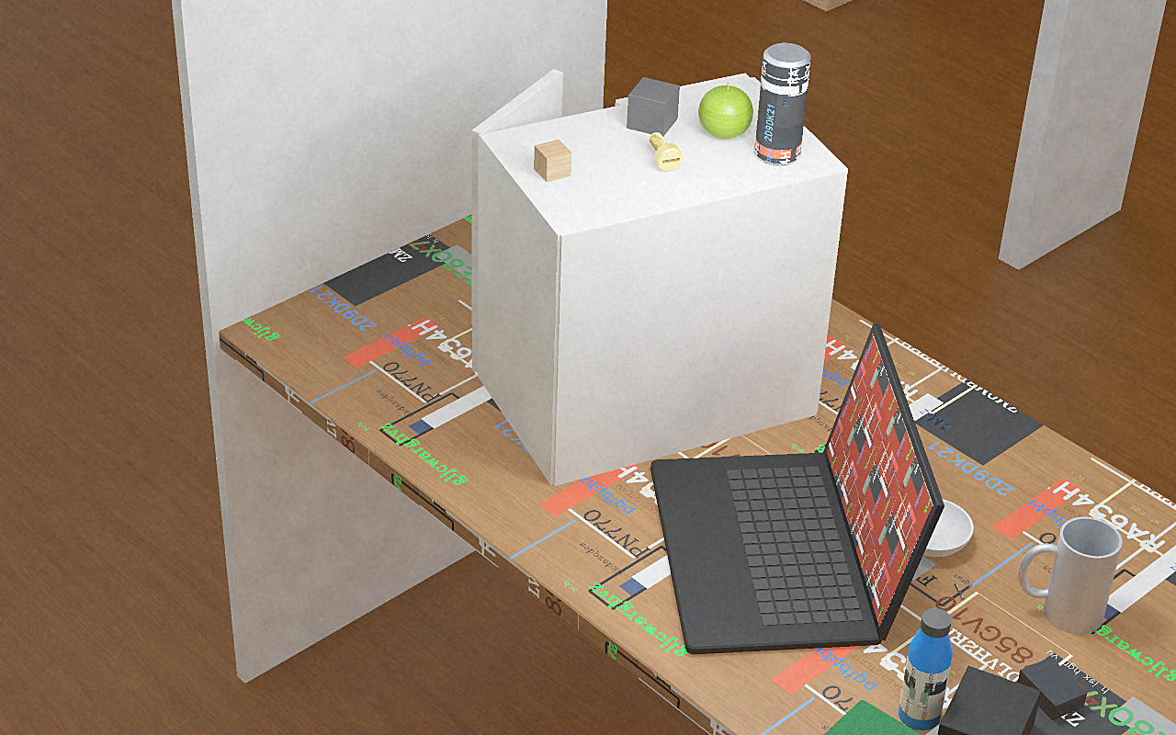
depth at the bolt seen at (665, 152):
2.4 m
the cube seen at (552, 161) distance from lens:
2.4 m
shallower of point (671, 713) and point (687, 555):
point (687, 555)
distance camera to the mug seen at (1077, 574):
2.3 m
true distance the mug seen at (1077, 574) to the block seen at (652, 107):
0.7 m
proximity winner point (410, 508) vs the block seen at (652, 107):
the block seen at (652, 107)
